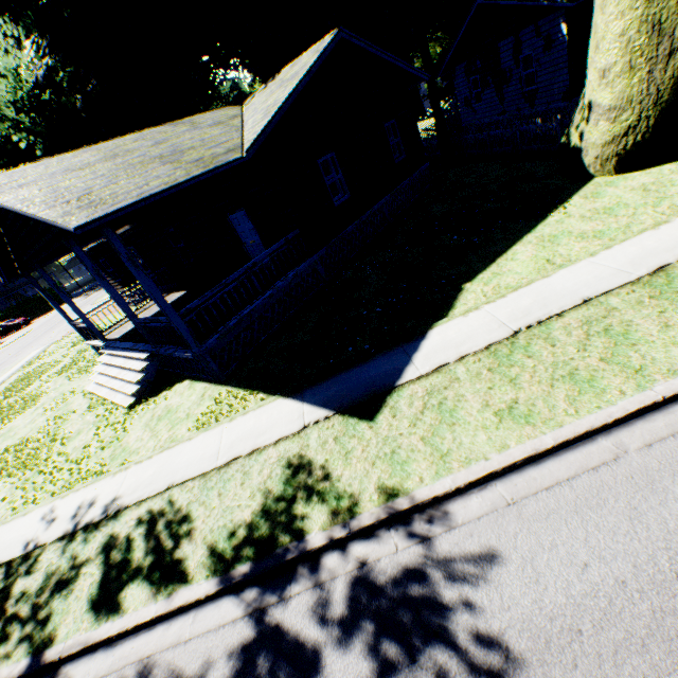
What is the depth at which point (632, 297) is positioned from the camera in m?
5.37

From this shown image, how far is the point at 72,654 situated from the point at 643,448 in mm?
7255

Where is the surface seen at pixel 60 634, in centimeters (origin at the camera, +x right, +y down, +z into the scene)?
(-373, 396, 455)

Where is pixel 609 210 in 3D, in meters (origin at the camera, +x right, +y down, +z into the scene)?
(6.47, -3.08, 8.11)

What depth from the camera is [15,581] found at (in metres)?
5.74

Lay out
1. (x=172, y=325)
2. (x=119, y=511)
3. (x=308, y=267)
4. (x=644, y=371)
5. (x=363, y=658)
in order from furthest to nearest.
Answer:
(x=308, y=267)
(x=172, y=325)
(x=119, y=511)
(x=644, y=371)
(x=363, y=658)

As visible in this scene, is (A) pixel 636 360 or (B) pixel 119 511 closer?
(A) pixel 636 360

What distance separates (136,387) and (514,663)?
10477 millimetres

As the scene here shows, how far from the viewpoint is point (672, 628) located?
2.58 metres

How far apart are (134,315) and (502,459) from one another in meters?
9.72

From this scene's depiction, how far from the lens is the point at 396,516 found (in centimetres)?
409

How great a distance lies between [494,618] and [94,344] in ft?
52.2

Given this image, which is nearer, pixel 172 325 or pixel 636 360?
pixel 636 360

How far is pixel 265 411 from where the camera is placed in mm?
6863

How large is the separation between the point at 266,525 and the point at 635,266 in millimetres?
7400

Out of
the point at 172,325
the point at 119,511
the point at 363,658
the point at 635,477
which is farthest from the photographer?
the point at 172,325

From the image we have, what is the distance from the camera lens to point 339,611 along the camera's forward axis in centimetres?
356

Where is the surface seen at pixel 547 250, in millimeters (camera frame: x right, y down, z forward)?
(4766, -2025, 7762)

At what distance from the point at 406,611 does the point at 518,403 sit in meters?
2.85

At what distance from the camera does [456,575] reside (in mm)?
3404

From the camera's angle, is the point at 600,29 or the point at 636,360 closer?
the point at 636,360

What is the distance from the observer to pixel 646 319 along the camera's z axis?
4.90m

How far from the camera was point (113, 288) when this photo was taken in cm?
917
